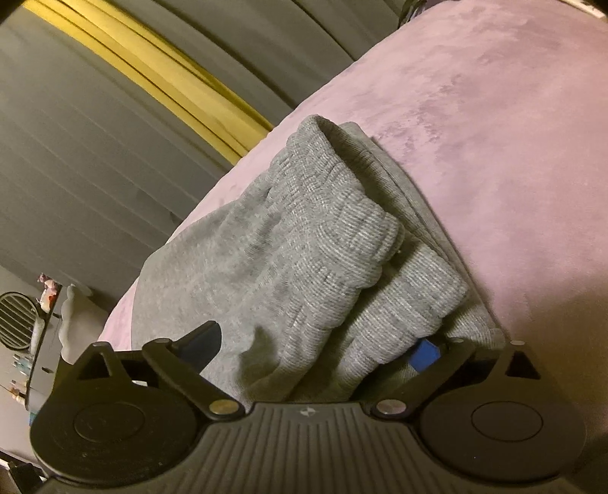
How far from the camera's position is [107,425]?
0.041 meters

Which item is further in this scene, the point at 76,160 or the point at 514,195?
the point at 76,160

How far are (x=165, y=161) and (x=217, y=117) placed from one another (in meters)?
0.300

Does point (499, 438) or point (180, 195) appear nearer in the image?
point (499, 438)

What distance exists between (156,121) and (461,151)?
1154 mm

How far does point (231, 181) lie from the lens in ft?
1.538

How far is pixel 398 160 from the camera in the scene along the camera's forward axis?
216 mm

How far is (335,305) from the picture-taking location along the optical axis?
0.111 meters

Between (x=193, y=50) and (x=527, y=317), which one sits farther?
(x=193, y=50)

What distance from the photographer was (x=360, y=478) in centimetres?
3.7

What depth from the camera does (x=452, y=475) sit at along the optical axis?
0.113ft

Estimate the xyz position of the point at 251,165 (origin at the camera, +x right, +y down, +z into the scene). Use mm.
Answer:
(-89, -147, 439)

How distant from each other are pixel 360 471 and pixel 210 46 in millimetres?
1168

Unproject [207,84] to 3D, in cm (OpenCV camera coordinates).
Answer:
(-37.5, -64.9, 88.9)

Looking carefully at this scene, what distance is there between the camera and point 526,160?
135 millimetres

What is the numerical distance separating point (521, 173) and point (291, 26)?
1066 mm

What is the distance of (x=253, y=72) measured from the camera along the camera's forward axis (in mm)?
916

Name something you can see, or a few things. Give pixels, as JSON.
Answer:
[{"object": "pants", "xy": [288, 247]}]
